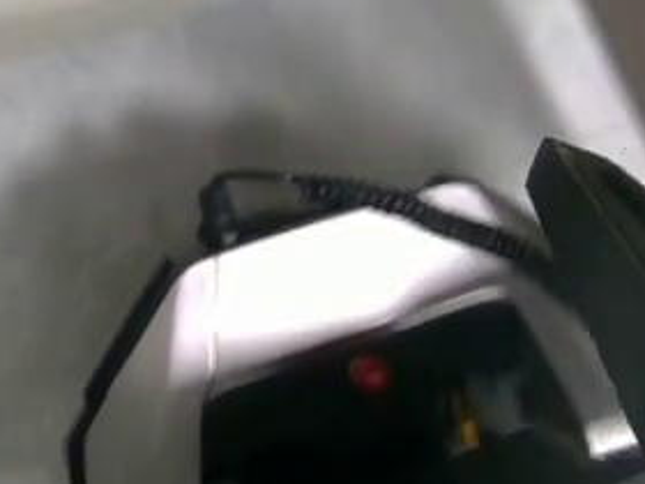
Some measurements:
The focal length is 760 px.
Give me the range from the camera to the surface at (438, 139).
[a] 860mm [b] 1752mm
a
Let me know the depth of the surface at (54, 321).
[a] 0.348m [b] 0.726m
b
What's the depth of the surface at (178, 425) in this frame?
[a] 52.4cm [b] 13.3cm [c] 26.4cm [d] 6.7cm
a
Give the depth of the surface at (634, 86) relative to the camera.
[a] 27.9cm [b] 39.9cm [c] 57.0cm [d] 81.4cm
d
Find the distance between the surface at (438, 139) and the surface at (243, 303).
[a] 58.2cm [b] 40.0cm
b
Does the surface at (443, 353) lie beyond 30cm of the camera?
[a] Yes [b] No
a
